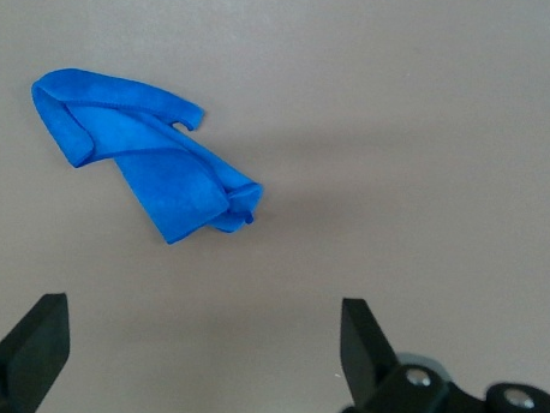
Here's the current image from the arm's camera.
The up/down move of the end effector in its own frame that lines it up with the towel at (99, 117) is 1.6 in up.
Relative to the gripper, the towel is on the left.
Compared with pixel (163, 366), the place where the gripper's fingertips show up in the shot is higher.
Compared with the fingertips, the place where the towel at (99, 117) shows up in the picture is higher.
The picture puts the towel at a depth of 20.3 in.
